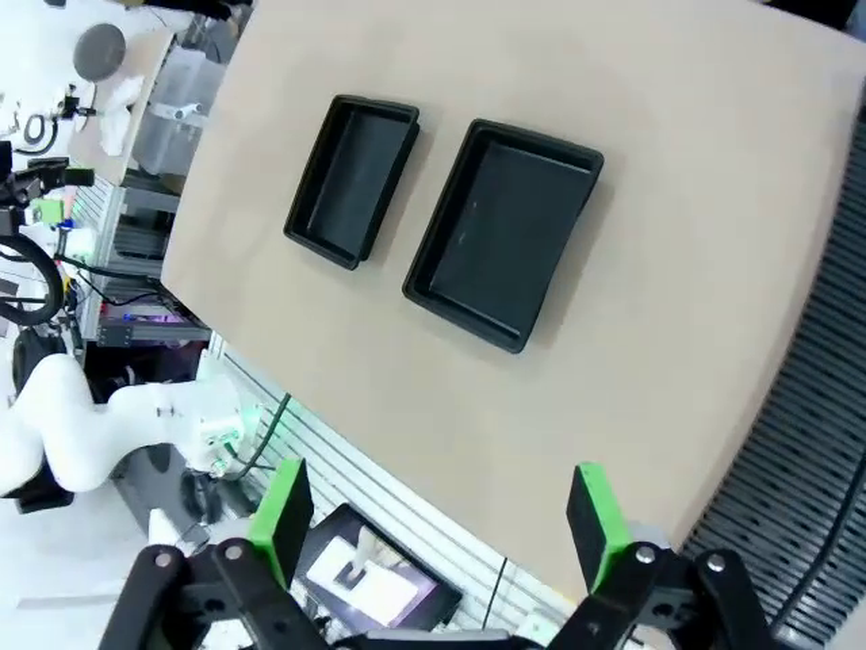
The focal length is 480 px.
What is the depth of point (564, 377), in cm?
41.7
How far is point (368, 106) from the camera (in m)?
0.515
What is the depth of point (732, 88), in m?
0.326
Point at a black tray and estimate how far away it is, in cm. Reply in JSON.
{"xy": [518, 186], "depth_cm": 44.1}
